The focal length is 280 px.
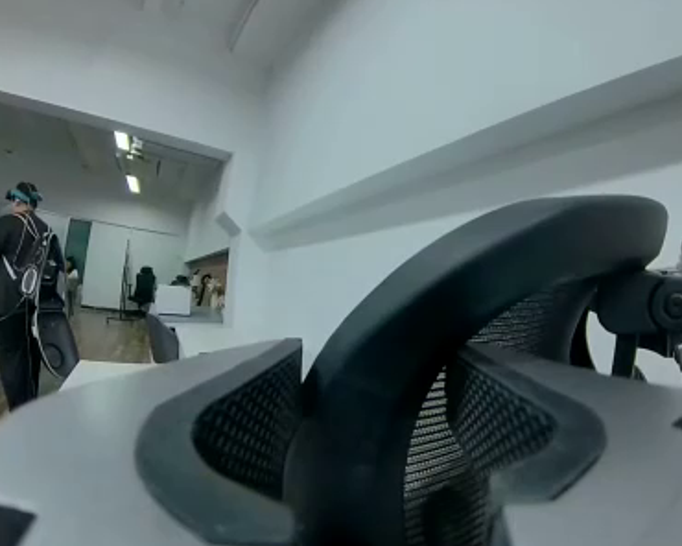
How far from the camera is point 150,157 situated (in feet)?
12.466

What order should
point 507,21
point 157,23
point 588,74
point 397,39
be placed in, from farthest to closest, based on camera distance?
1. point 157,23
2. point 397,39
3. point 507,21
4. point 588,74

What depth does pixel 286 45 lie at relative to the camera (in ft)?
6.296

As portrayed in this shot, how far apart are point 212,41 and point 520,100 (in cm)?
277.1

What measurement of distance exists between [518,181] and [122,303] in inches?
273.40

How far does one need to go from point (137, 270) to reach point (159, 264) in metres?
0.474

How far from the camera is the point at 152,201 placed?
16.386 feet

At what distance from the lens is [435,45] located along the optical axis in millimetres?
664

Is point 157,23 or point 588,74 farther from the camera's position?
point 157,23

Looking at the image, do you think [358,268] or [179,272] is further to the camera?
[179,272]

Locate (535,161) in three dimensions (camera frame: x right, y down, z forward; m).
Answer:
(0.502, -0.270, 0.571)

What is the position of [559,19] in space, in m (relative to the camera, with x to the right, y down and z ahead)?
(0.507, -0.569, 0.352)

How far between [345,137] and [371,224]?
1.242 ft

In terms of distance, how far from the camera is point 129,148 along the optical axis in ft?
10.967

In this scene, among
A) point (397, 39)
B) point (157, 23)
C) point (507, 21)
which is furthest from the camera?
point (157, 23)

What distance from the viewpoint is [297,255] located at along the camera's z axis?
1669mm

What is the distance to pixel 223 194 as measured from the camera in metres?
2.137

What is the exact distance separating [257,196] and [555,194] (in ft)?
6.055

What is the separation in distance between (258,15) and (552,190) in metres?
2.438

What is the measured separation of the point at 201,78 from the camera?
1918mm

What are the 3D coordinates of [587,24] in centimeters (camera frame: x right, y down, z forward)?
(53.4, -51.4, 30.5)

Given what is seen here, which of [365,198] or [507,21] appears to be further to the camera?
[365,198]

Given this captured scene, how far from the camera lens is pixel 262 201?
1.822m
